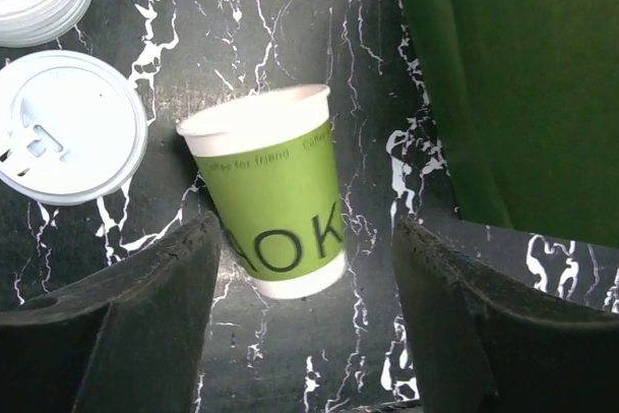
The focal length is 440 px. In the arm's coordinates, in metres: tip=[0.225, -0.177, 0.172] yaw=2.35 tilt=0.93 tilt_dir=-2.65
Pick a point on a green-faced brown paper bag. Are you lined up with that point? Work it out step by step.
Green-faced brown paper bag: at (580, 21)
Spot straight below the gripper: (247, 207)
Gap right in the image ≈ 0.142 m
Gap up in the image ≈ 0.090 m
Image right, in the arm's axes = (cos(yaw), sin(yaw)) = (cos(2.35), sin(2.35)) = (-0.703, 0.711)
Image up, in the arm's axes = (-sin(yaw), cos(yaw)) = (-0.711, -0.703)
Move = gap right * image right + gap up * image up = 0.142 * (-0.703, 0.711) + 0.090 * (-0.711, -0.703) = (-0.164, 0.038) m
Goal = tip + move = (0.225, -0.177) + (-0.164, 0.038) = (0.061, -0.139) m
Length of the move = sqrt((-0.164)^2 + 0.038^2) = 0.168 m
Lined up (within 0.02 m)? 0.168 >= 0.02, so no
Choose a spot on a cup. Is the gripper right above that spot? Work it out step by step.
Cup: at (260, 143)
Spot straight below the gripper: (247, 207)
Gap right in the image ≈ 0.003 m
Gap up in the image ≈ 0.032 m
Image right, in the arm's axes = (cos(yaw), sin(yaw)) = (cos(2.35), sin(2.35)) = (-0.703, 0.711)
Image up, in the arm's axes = (-sin(yaw), cos(yaw)) = (-0.711, -0.703)
Move = gap right * image right + gap up * image up = 0.003 * (-0.703, 0.711) + 0.032 * (-0.711, -0.703) = (-0.025, -0.020) m
Goal = tip + move = (0.225, -0.177) + (-0.025, -0.020) = (0.200, -0.197) m
Length of the move = sqrt((-0.025)^2 + (-0.020)^2) = 0.032 m
Lined up (within 0.02 m)? 0.032 >= 0.02, so no
